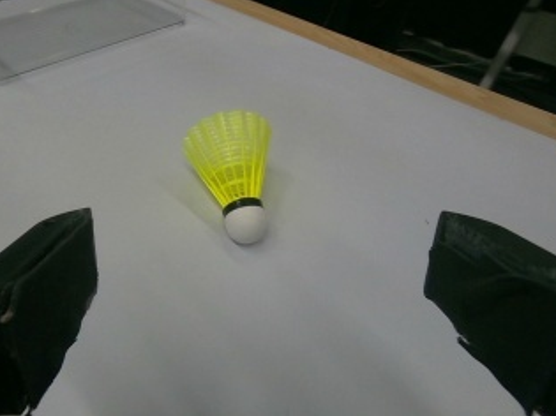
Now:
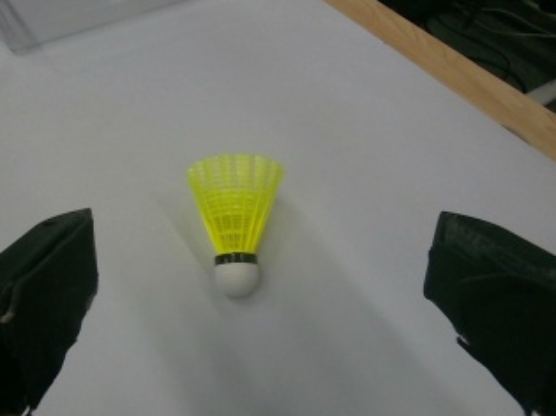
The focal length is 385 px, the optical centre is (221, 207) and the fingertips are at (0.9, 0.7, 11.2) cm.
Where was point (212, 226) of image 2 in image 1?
[216, 182]
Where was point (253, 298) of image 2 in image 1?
[263, 245]
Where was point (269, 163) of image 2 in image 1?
[258, 118]
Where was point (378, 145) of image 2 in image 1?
[346, 118]
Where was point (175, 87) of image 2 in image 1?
[153, 94]
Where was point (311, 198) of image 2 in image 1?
[298, 162]
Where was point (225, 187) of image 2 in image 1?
[223, 142]
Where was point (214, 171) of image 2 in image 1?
[211, 130]
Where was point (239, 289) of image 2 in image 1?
[251, 231]
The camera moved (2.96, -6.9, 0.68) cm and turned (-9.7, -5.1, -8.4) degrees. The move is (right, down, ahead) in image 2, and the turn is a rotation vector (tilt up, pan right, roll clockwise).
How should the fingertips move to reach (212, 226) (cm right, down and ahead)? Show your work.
Match in image 1: (216, 182)
Lens distortion: small
Corrected for the turn = (216, 182) rotated by (9.7, 5.1, 8.4) degrees = (259, 117)
Shift in y = 117 - 226 = -109 px
Pixels from centre = 117 - 207 = -90 px
Depth = (focal length * move down - pixels from centre * move ahead) / shift = (385 * (-6.9) - (-90) * 0.68) / (-109) = (-2656.5 - (-61.2)) / (-109) = -2595.3 / (-109) = 23.8 cm
Right of the camera = (x - centre x) * depth / focal length = (212 - 221) * 23.8 / 385 = -0.6 cm
Down from the camera = (y - centre y) * depth / focal length = (226 - 207) * 23.8 / 385 = 1.2 cm
Offset = (right, down, depth) - fingertips = (-0.6, 1.2, 23.8) - (0.9, 0.7, 11.2) = (-1.5, 0.5, 12.6) cm
Between the fingers? no
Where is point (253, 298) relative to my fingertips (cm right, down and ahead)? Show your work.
Match in image 1: (263, 245)
Lens distortion: small
Corrected for the turn = (263, 245) rotated by (9.7, 5.1, 8.4) degrees = (297, 188)
Shift in y = 188 - 298 = -110 px
Pixels from centre = 188 - 207 = -19 px
Depth = (focal length * move down - pixels from centre * move ahead) / shift = (385 * (-6.9) - (-19) * 0.68) / (-110) = (-2656.5 - (-12.92)) / (-110) = -2643.58 / (-110) = 24.0 cm
Right of the camera = (x - centre x) * depth / focal length = (253 - 221) * 24.0 / 385 = 2.0 cm
Down from the camera = (y - centre y) * depth / focal length = (298 - 207) * 24.0 / 385 = 5.7 cm
Offset = (right, down, depth) - fingertips = (2.0, 5.7, 24.0) - (0.9, 0.7, 11.2) = (1.1, 5.0, 12.8) cm
Between the fingers? no
